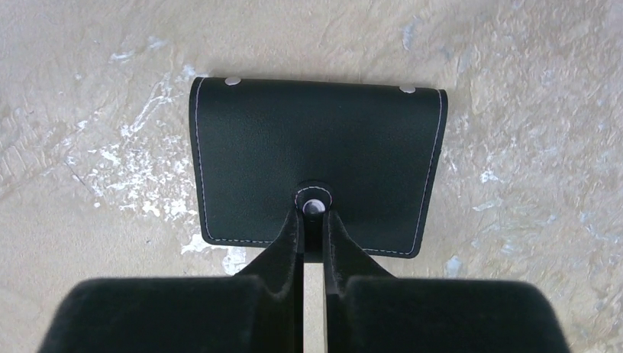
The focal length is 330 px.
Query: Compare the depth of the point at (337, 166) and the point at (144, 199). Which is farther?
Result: The point at (144, 199)
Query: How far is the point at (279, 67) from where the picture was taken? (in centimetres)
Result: Roughly 14.7cm
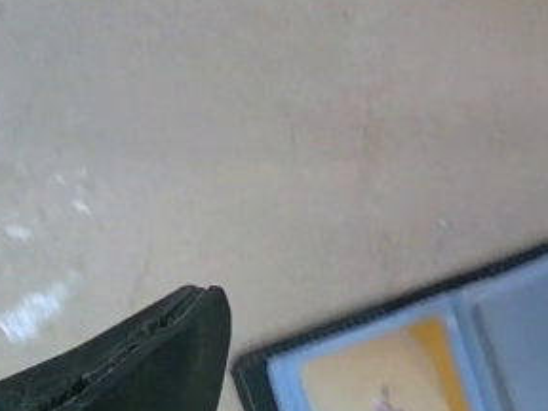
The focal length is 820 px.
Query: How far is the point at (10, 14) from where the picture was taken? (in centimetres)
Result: Roughly 29.7cm
